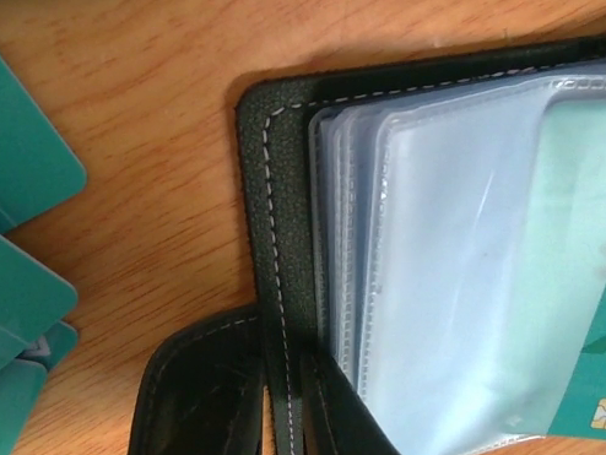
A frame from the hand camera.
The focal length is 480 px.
**Which is more close to camera, point x=562, y=417 or point x=575, y=149? Answer in a sentence.**
Of point x=562, y=417 and point x=575, y=149, the camera is closer to point x=575, y=149.

**Give me the depth of point x=573, y=204. Answer in a sentence.**
The camera sees point x=573, y=204 at a depth of 0.085 m.

**What distance separates point x=276, y=88 from the camera? Answer in a sentence.**
Looking through the camera, point x=276, y=88 is about 0.068 m away.

**Point x=372, y=166 closer than 0.03 m to the lens?**
No.

**Is distance camera to point x=74, y=313 smaller than 0.2 m?**
Yes.

**Tell me the distance from the camera to point x=547, y=223. Answer in a sentence.**
From where the picture was taken, point x=547, y=223 is about 0.086 m away.

